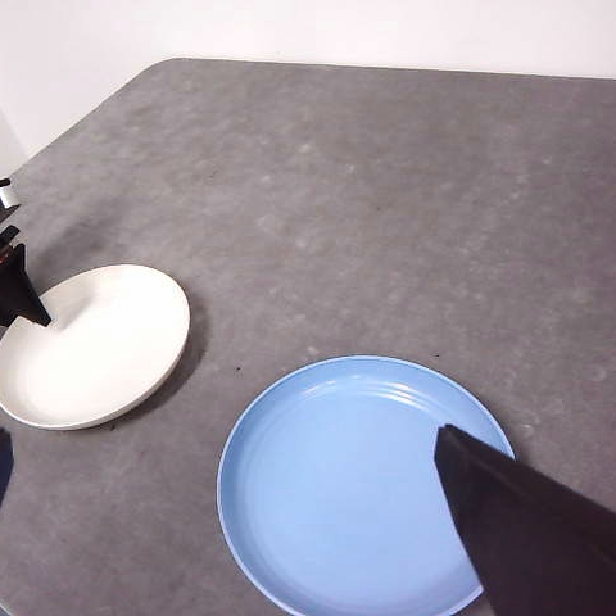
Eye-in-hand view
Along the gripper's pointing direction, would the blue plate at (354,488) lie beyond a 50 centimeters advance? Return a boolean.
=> False
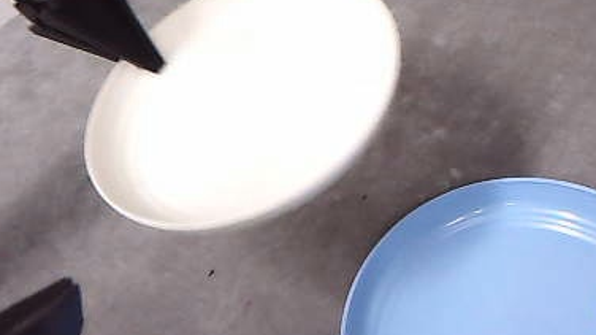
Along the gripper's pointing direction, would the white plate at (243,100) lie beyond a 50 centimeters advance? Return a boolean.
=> False
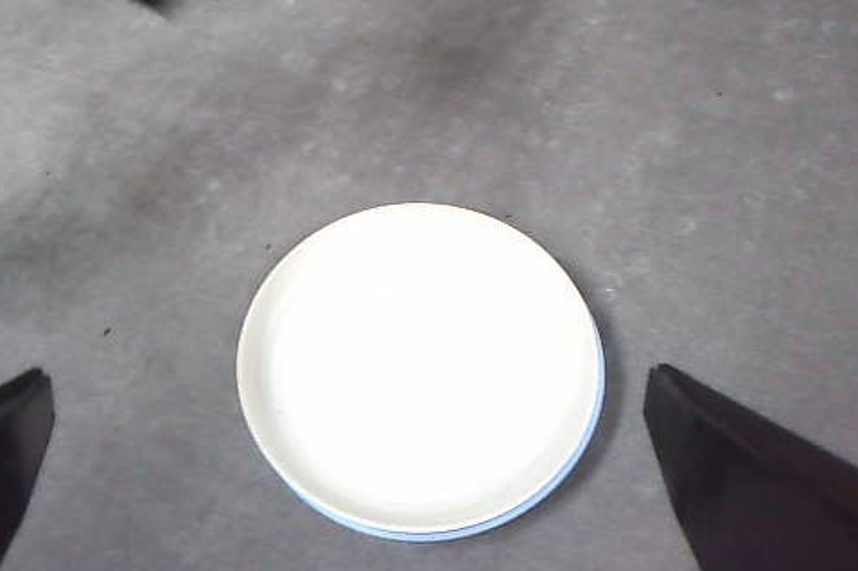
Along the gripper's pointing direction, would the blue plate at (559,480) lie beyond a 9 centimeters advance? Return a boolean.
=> True
